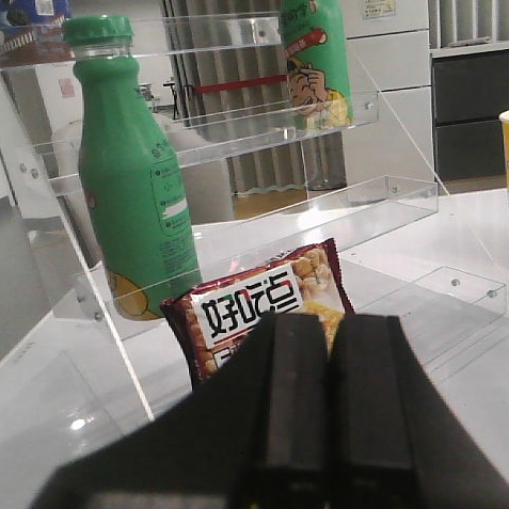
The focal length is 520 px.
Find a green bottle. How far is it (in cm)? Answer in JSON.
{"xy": [133, 176], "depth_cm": 34.8}
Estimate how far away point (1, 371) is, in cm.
53.3
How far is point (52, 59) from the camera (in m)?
0.44
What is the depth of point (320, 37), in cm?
51.1
